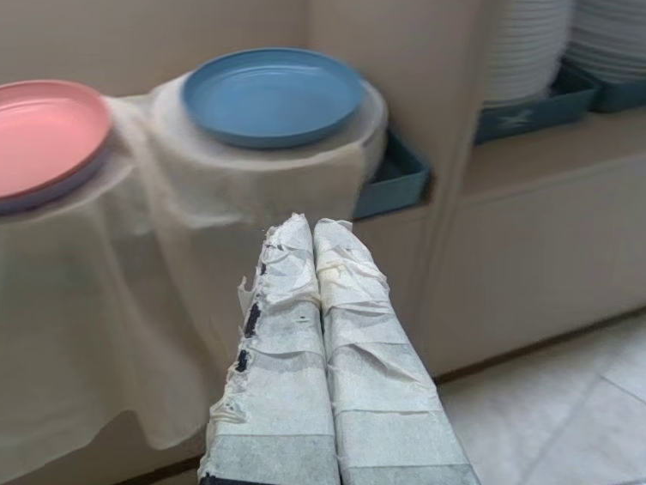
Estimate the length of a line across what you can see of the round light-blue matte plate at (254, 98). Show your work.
Physical size ≈ 19.6 cm
Opposite edges: (182, 98), (362, 98)
Size in pixels = 362 − 182 = 180 px
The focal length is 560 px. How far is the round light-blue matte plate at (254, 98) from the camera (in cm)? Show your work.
Depth = focal length × physical size ÷ size in pixels = 560 × 19.6 ÷ 180 = 61.0 cm
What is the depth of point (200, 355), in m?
0.60
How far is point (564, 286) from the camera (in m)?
0.83
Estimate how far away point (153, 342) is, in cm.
55.1
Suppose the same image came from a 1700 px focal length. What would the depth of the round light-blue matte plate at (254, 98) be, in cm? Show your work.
Depth = focal length × physical size ÷ size in pixels = 1700 × 19.6 ÷ 180 = 185.1 cm
